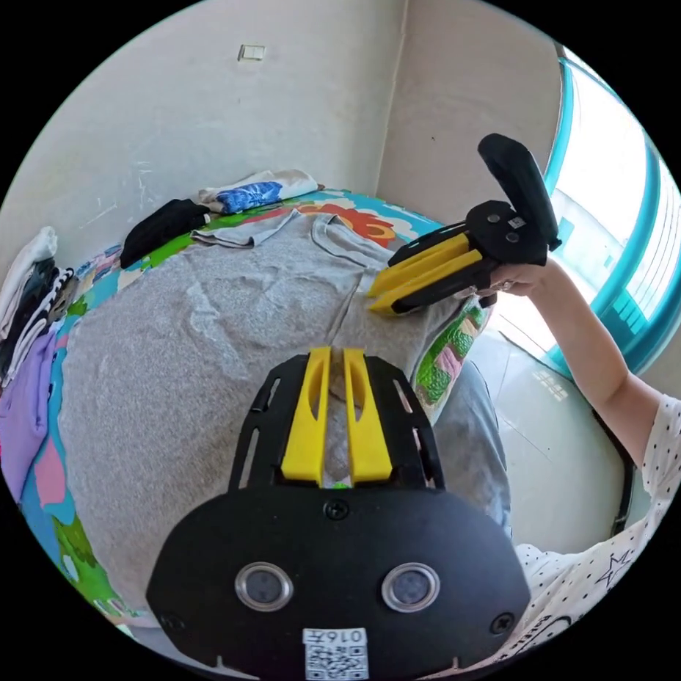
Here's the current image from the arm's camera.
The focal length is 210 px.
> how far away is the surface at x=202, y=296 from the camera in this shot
28 centimetres
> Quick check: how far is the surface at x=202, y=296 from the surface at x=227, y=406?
20 centimetres
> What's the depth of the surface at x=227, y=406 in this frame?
18 centimetres
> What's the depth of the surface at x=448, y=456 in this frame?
28 centimetres
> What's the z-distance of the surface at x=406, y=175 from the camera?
124 centimetres
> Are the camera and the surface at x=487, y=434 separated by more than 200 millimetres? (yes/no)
yes
